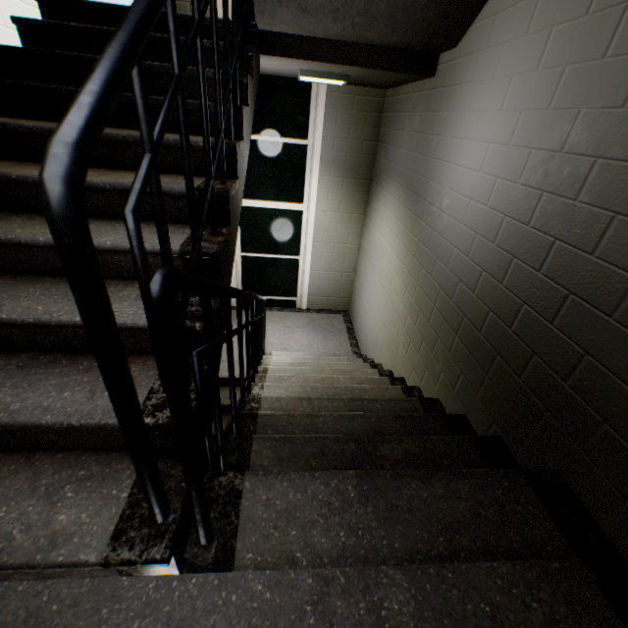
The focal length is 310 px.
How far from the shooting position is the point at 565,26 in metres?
1.42

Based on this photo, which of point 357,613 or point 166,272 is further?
point 357,613

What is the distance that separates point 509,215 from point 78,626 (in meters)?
2.37

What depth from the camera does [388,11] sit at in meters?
2.11

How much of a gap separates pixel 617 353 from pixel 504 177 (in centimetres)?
112

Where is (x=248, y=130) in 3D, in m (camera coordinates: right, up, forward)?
(-0.44, 1.24, 2.13)

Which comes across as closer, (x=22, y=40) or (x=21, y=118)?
(x=21, y=118)

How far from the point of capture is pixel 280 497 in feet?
3.84

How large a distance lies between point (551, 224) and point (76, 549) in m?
2.12

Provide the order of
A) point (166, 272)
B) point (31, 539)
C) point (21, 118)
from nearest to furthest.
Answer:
1. point (166, 272)
2. point (31, 539)
3. point (21, 118)

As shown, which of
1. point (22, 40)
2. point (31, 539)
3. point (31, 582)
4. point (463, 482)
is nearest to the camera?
point (31, 539)

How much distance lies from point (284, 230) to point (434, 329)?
11.0 ft

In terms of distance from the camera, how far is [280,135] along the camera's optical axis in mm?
4422

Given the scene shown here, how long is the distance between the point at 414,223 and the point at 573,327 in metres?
1.92

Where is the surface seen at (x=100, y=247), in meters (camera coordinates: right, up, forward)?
(-0.87, 0.27, 1.28)

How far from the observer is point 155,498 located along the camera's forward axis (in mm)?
849

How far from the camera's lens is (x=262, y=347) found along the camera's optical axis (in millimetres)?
3637

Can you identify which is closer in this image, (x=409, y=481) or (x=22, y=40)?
(x=409, y=481)

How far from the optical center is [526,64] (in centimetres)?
165

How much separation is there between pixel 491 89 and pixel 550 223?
1.07 m

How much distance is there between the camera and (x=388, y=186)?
12.6 feet

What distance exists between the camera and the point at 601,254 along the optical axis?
4.00 ft

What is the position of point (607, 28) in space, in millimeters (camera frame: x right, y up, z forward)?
(1153, 1119, 1232)
